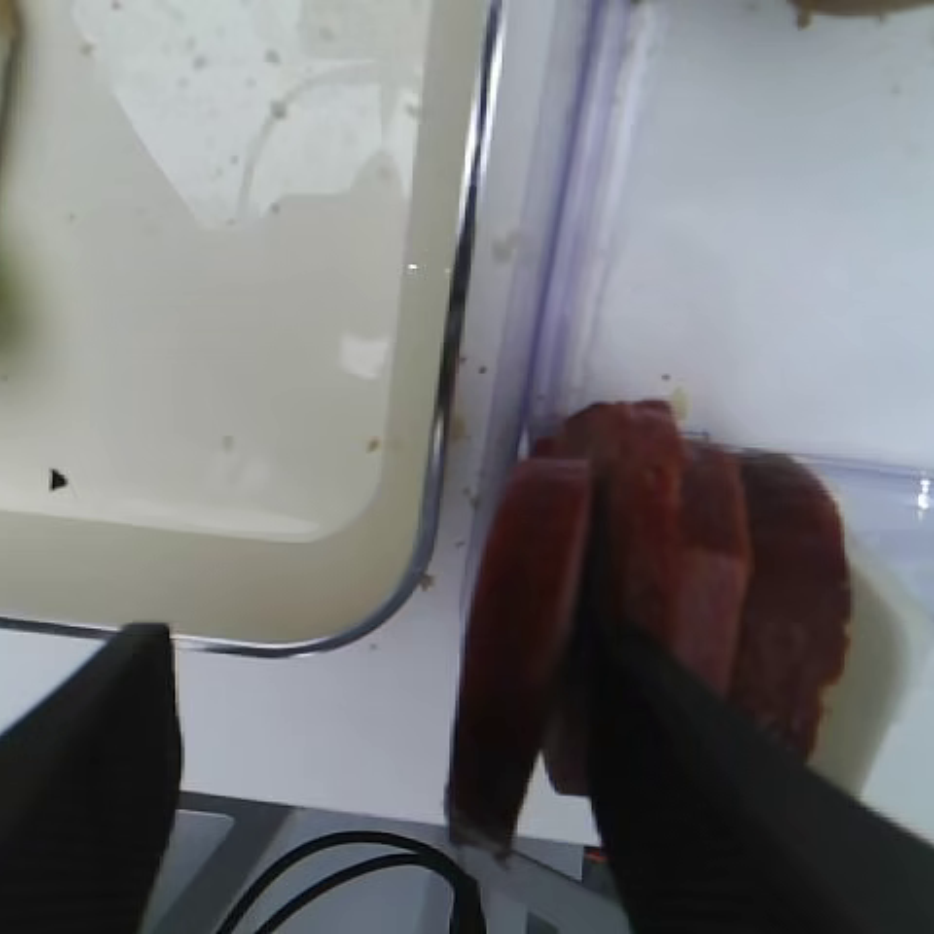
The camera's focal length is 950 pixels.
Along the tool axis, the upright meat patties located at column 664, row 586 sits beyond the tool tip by 10mm.
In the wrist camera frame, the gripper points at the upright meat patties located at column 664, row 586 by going up.
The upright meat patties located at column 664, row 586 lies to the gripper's right.
